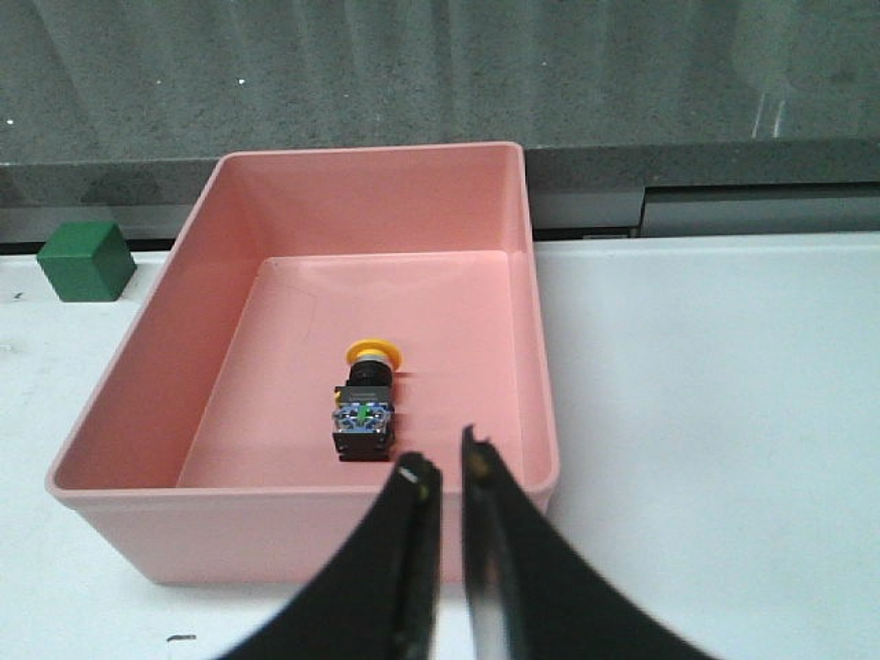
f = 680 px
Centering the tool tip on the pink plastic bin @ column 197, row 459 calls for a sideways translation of 6.3 in to the left.
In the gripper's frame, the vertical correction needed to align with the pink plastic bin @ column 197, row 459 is 6.8 in down.
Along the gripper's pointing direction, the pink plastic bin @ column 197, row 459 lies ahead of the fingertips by 11.1 in.
